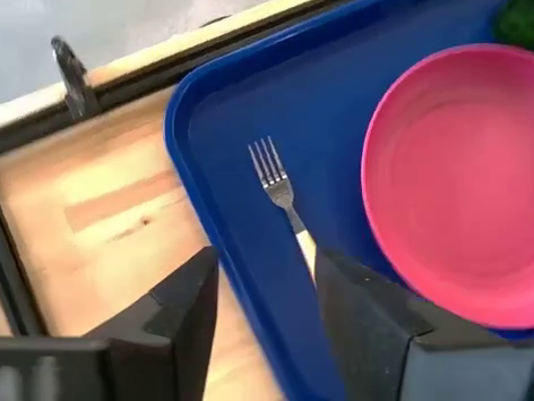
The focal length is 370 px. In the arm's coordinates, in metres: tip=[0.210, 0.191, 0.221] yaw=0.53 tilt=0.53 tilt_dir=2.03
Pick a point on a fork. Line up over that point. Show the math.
Fork: at (281, 197)
Going straight down, the gripper lands at: (240, 267)
Gap right in the picture ≈ 0.038 m
Gap up in the picture ≈ 0.063 m
Picture right, in the arm's axes = (cos(yaw), sin(yaw)) = (cos(0.53), sin(0.53)) = (0.863, 0.506)
Picture up, in the arm's axes = (-sin(yaw), cos(yaw)) = (-0.506, 0.863)
Move = gap right × picture right + gap up × picture up = 0.038 × (0.863, 0.506) + 0.063 × (-0.506, 0.863) = (0.001, 0.074) m
Target = tip + move = (0.210, 0.191) + (0.001, 0.074) = (0.211, 0.265) m
Length of the move = √(0.001² + 0.074²) = 0.074 m
Lined up before moving (within 0.02 m)? 0.074 ≥ 0.02, so no
